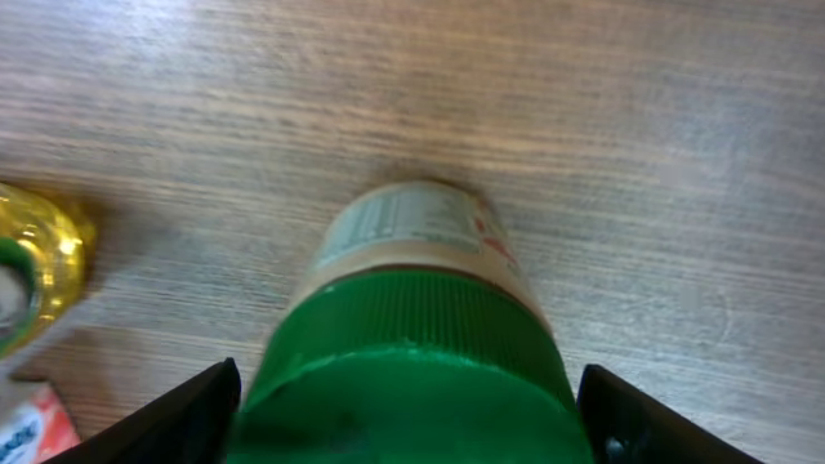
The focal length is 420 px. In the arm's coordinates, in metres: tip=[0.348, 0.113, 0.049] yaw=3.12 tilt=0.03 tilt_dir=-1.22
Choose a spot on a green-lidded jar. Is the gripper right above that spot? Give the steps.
Green-lidded jar: pixel (410, 375)
Where the gripper would land: (411, 264)
Gap right in the image: about 0.000 m
Gap up in the image: about 0.024 m, ignoring height (the point only appears below the landing spot because of the viewpoint)
Image right, in the arm's axes = (cos(yaw), sin(yaw)) = (cos(3.12), sin(3.12)) = (-1.000, 0.022)
Image up, in the arm's axes = (-sin(yaw), cos(yaw)) = (-0.022, -1.000)
Move = gap right * image right + gap up * image up = 0.000 * (-1.000, 0.022) + 0.024 * (-0.022, -1.000) = (-0.001, -0.024) m
Goal = tip + move = (0.348, 0.113) + (-0.001, -0.024) = (0.347, 0.089) m
Length of the move = sqrt((-0.001)^2 + (-0.024)^2) = 0.024 m
Lined up (within 0.02 m)? 0.024 >= 0.02, so no
